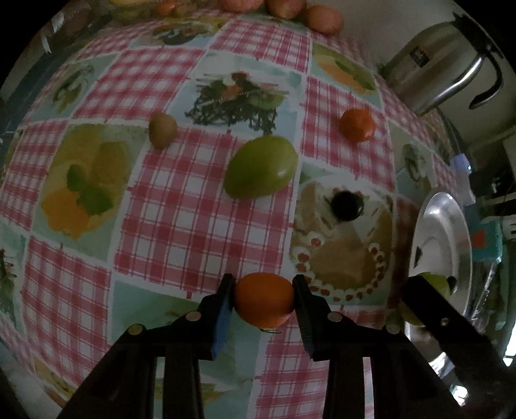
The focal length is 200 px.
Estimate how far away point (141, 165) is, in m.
0.13
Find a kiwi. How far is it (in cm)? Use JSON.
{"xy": [162, 129], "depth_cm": 11.7}
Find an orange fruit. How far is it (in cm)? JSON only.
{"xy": [262, 304], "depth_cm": 9.7}
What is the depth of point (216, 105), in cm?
14.9
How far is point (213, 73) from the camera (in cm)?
15.4
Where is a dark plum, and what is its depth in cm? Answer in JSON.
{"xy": [348, 205], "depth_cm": 14.4}
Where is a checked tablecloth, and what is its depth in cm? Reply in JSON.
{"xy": [180, 226], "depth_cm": 13.0}
